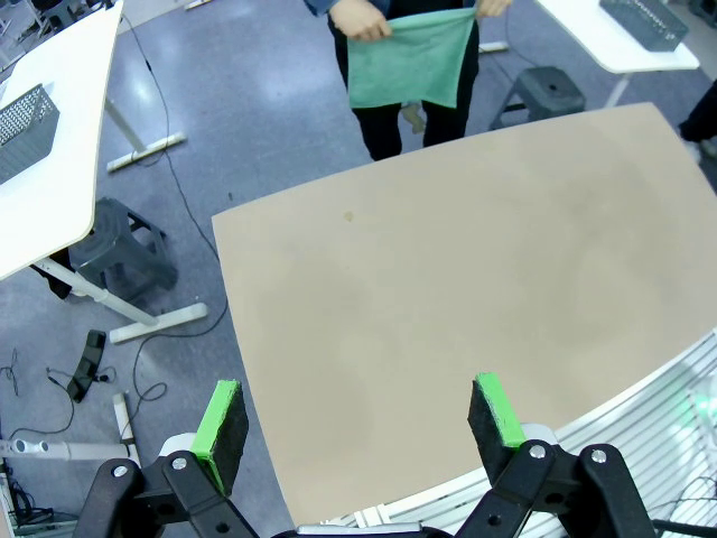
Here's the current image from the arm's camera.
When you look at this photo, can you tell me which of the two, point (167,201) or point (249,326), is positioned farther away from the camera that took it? point (167,201)
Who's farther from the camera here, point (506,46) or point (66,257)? point (506,46)
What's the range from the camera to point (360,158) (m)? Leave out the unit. 1.88
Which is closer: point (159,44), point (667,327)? point (667,327)
